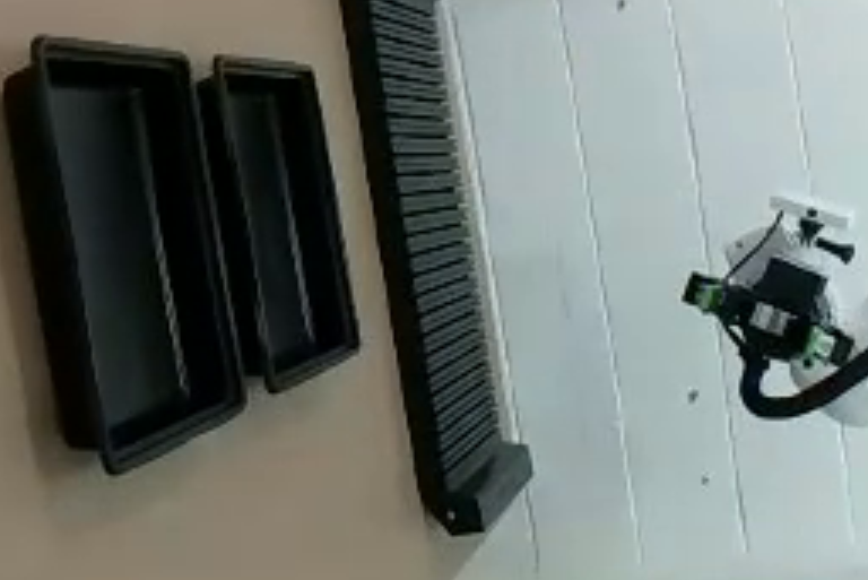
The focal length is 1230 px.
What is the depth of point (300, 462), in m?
0.756
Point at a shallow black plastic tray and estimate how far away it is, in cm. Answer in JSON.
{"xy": [100, 113], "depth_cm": 57.2}
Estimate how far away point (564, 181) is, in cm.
211.5
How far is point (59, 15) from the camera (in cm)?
54.5
